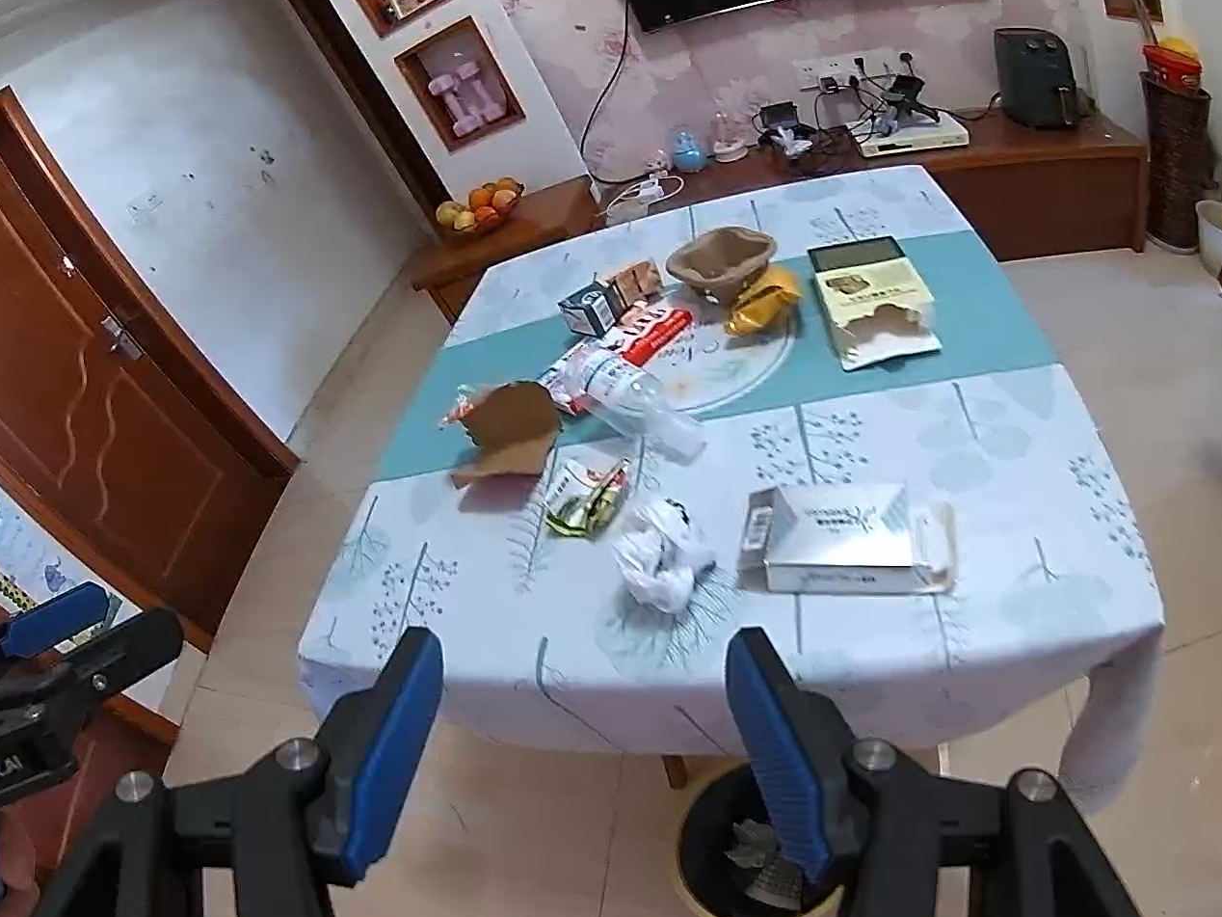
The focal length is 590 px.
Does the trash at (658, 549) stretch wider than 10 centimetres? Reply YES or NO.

NO

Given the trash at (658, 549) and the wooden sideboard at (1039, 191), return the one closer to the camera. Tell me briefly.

The closer one is the trash.

